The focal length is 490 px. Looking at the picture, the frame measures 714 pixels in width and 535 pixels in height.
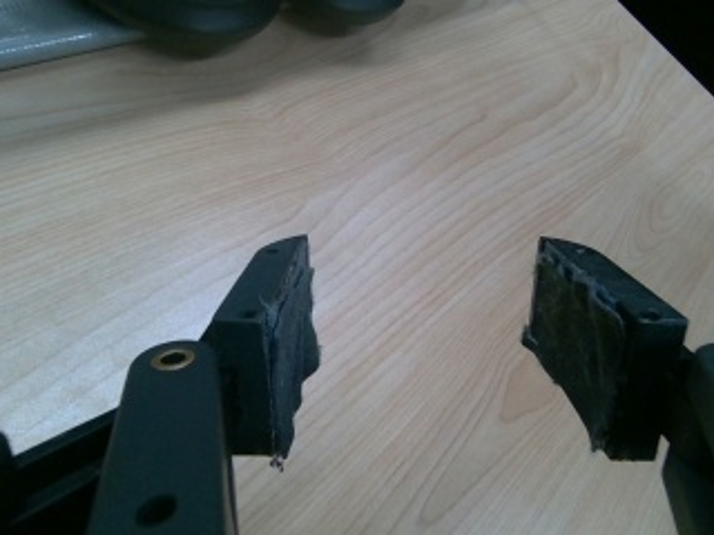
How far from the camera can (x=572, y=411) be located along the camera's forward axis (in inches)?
8.88

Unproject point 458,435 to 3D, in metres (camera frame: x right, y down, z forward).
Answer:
(0.042, 0.069, 0.197)

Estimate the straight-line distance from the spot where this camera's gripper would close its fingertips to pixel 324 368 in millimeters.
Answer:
90

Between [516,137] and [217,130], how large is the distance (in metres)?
0.193

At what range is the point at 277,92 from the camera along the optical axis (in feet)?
0.819

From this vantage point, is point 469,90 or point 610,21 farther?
point 610,21

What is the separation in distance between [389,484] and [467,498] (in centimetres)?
3.4

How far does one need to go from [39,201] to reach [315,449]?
5.27 inches

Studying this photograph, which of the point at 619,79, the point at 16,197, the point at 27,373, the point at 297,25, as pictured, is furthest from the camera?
the point at 619,79

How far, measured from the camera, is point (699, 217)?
1.179ft

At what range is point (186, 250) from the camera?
0.191 metres

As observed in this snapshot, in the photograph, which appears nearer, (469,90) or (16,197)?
(16,197)

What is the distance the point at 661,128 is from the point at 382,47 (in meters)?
0.267

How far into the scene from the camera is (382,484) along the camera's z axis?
0.176 meters

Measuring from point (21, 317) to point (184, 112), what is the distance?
0.362 ft

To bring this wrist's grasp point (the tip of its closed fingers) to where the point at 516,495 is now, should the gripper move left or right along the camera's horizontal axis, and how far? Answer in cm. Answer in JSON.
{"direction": "right", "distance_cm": 5.1}

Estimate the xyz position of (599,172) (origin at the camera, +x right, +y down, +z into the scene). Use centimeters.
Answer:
(17.0, -6.7, 33.3)

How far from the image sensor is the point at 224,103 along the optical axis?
23.3 centimetres

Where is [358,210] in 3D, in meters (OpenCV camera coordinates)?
(0.001, -0.027, 0.233)

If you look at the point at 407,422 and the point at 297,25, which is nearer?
the point at 407,422

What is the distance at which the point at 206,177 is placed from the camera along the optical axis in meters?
0.210

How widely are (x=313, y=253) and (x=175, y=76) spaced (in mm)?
108

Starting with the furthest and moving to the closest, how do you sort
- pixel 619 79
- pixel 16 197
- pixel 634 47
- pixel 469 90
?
pixel 634 47
pixel 619 79
pixel 469 90
pixel 16 197

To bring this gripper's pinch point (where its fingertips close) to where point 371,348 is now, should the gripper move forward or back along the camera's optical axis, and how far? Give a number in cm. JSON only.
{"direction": "forward", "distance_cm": 9.0}

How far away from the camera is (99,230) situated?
18.2 centimetres

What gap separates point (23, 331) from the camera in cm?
15.7

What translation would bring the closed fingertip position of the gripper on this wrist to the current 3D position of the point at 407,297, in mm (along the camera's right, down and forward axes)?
(9, 12, 109)
